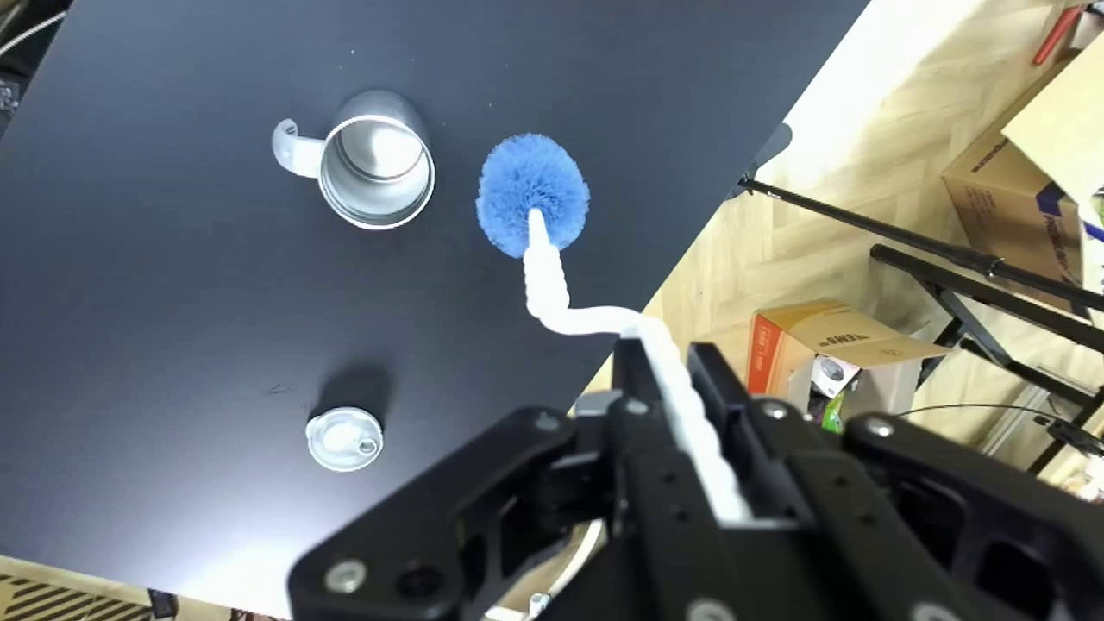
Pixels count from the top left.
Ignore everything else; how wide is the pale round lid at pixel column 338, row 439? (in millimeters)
92 mm
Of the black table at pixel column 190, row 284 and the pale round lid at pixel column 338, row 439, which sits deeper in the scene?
the pale round lid
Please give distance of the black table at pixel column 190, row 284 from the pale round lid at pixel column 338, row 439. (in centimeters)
25.1 cm
